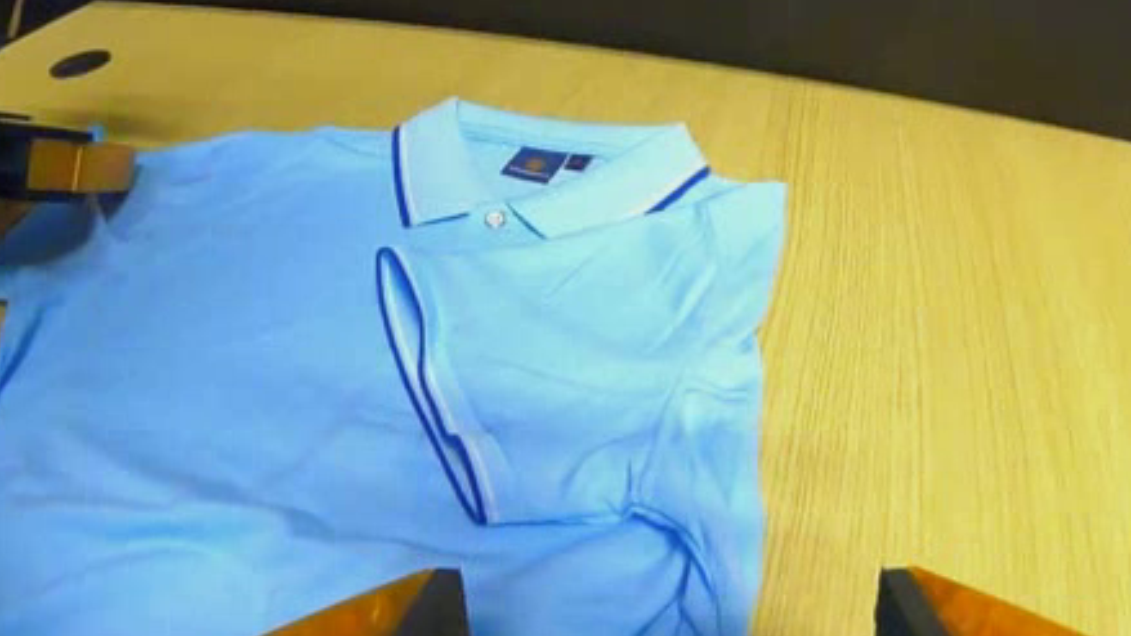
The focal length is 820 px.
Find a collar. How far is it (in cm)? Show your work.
Position in the image: (647, 168)
Edges: (393, 159), (699, 182)
Size in pixels = √((699 - 393)² + (182 - 159)²) = 307 px
Physical size ≈ 16.6 cm
Distance from the camera = focal length × physical size / size in pixels = 820 × 16.6 / 307 = 44.3 cm
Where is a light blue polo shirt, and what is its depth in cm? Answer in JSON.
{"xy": [372, 361], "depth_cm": 31.7}
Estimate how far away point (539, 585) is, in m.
0.24
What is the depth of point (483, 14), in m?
0.58
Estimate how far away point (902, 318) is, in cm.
36.2
